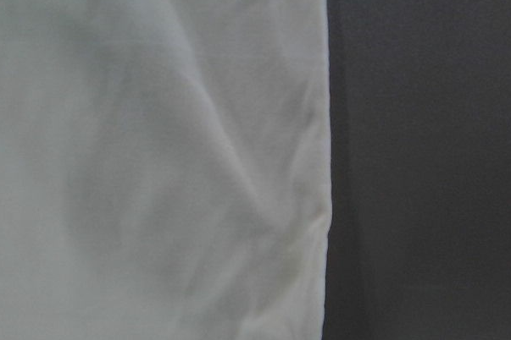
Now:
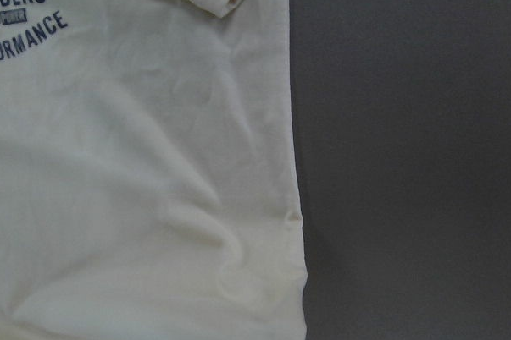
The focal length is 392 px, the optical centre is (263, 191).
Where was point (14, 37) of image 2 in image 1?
out of view
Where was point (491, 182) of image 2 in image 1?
out of view
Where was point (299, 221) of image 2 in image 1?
[324, 101]
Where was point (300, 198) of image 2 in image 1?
[328, 67]
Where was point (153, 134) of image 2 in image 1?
out of view
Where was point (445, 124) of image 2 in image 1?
out of view
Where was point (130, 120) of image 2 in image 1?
out of view
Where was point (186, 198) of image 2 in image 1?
[155, 52]
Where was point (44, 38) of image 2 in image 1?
out of view
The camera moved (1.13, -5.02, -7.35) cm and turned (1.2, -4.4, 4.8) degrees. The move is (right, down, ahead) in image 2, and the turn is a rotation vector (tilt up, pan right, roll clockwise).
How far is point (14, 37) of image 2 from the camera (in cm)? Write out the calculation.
Match in image 1: out of view, so can't triangulate
Estimated depth: about 22.8 cm
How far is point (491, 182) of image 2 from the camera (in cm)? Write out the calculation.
Match in image 1: out of view, so can't triangulate
Estimated depth: about 20.9 cm
